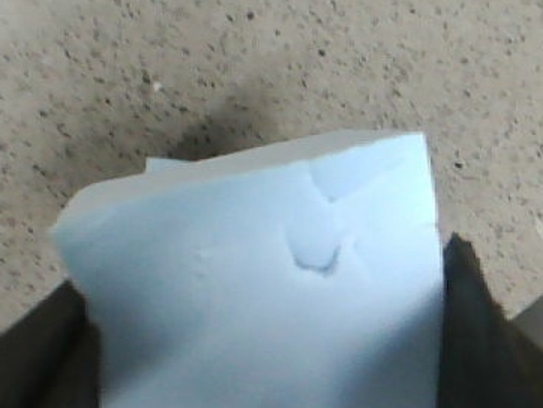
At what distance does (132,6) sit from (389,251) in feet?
0.601

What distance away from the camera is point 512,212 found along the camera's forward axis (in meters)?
0.281

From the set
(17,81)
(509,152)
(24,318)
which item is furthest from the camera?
(509,152)

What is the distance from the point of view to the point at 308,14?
0.272 meters

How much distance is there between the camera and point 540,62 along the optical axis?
0.285 m

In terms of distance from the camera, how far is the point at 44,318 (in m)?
0.098

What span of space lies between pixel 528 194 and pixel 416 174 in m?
0.189

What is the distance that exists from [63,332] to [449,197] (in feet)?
0.671

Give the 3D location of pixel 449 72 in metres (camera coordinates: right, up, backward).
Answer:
(0.068, 0.050, -0.279)

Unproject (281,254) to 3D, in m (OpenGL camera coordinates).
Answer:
(0.001, -0.007, -0.108)

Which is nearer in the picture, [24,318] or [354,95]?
[24,318]

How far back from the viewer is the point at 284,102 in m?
0.269

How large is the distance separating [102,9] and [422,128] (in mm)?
125

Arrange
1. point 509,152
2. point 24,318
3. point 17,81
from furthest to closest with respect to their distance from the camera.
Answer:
point 509,152 > point 17,81 > point 24,318

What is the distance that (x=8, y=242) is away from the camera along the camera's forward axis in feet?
0.830

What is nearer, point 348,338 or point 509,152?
point 348,338

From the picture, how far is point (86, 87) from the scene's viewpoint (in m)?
0.259

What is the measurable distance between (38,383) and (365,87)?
0.206 meters

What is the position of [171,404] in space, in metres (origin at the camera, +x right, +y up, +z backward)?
(-0.015, -0.030, -0.111)

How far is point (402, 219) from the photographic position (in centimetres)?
11.0

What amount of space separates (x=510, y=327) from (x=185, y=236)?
4.6 centimetres

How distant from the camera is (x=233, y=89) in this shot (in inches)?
10.49

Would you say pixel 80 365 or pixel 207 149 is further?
pixel 207 149
